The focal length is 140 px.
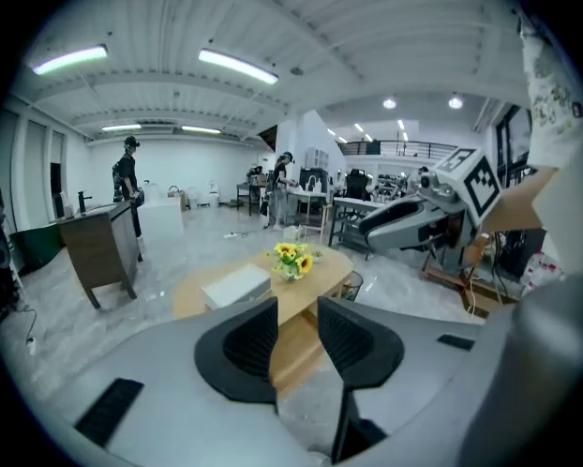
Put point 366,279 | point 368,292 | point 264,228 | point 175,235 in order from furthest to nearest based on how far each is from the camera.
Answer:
point 264,228, point 175,235, point 366,279, point 368,292

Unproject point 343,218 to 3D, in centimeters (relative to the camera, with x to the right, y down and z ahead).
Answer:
(89.0, -24.8, 230.9)

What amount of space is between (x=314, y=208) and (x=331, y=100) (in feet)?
7.678

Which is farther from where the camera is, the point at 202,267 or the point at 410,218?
the point at 202,267

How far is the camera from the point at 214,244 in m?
2.031

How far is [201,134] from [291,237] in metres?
5.001

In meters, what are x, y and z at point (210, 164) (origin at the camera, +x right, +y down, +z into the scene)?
(-3.136, -2.622, 4.694)

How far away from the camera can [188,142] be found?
390.9 cm

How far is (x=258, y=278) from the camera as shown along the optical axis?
22.04 inches

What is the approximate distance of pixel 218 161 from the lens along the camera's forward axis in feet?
15.872

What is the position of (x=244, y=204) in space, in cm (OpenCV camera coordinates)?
(-181.7, -109.0, 521.2)

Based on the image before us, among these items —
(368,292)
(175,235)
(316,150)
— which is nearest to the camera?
(368,292)

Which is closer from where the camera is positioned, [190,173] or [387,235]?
[387,235]

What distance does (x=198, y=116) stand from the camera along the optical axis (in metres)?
2.832

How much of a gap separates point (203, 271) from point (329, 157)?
5535 millimetres

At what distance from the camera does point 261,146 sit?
5.388m

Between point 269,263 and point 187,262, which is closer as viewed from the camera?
point 269,263

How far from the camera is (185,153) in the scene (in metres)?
3.968

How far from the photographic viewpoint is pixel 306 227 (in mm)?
1871

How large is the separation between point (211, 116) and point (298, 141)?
279.2 centimetres

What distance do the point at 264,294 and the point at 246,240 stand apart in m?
1.814

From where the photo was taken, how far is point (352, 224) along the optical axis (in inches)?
87.61

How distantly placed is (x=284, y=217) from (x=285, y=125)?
255.9cm
